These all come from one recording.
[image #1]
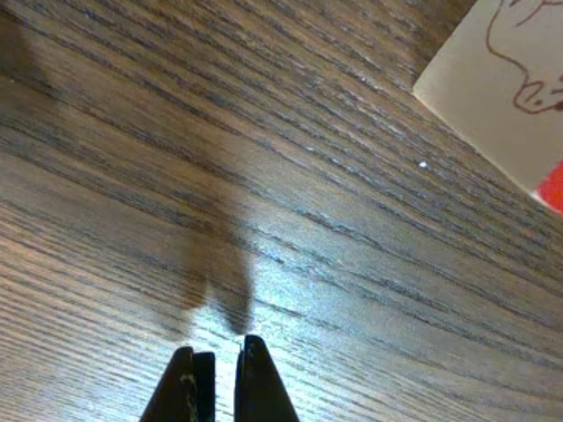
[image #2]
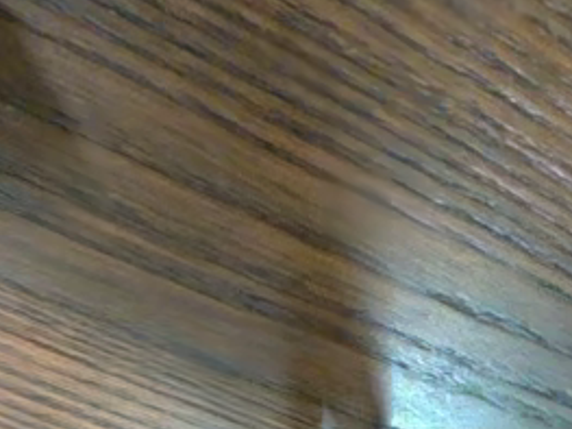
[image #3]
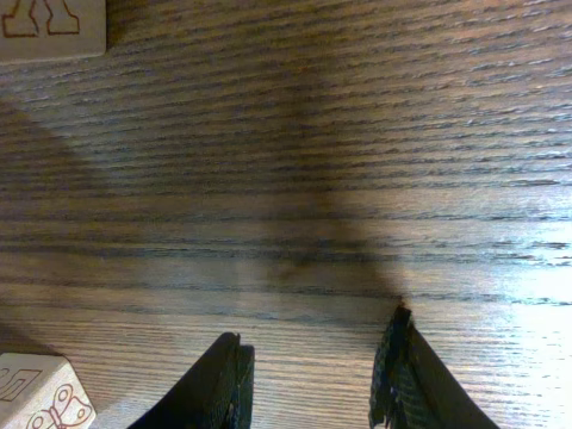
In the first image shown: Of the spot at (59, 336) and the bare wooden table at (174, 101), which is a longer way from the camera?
Of the spot at (59, 336) and the bare wooden table at (174, 101), the one sitting further away is the spot at (59, 336).

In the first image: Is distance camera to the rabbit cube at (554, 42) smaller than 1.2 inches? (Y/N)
N

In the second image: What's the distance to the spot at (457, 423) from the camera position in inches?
The spot at (457, 423) appears at a camera distance of 3.7 inches.

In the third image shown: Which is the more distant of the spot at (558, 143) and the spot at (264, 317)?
In terms of distance to the camera, between the spot at (558, 143) and the spot at (264, 317) the larger belongs to the spot at (264, 317).

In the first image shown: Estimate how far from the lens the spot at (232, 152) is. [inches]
The depth of the spot at (232, 152) is 3.2 inches.

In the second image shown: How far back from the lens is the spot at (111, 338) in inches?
The spot at (111, 338) appears at a camera distance of 3.4 inches.

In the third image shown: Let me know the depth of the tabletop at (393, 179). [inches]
The z-distance from the camera to the tabletop at (393, 179) is 3.2 inches.

